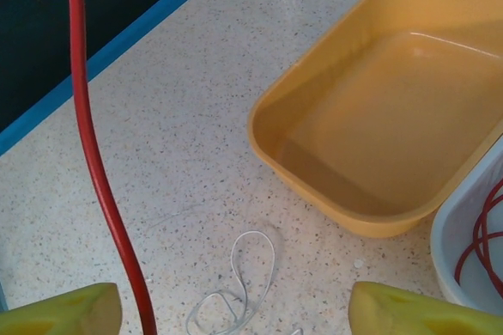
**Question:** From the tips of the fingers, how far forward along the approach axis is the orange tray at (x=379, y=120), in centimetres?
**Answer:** 24.1

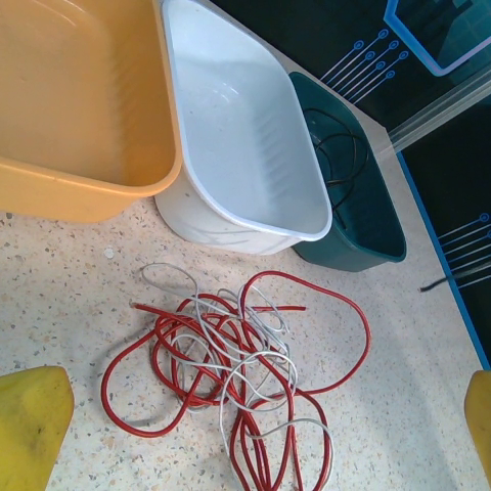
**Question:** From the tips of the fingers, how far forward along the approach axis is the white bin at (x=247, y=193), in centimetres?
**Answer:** 31.8

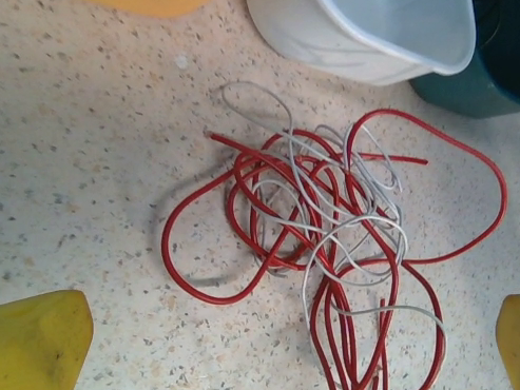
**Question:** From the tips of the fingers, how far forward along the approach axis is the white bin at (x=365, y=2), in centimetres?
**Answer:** 27.6

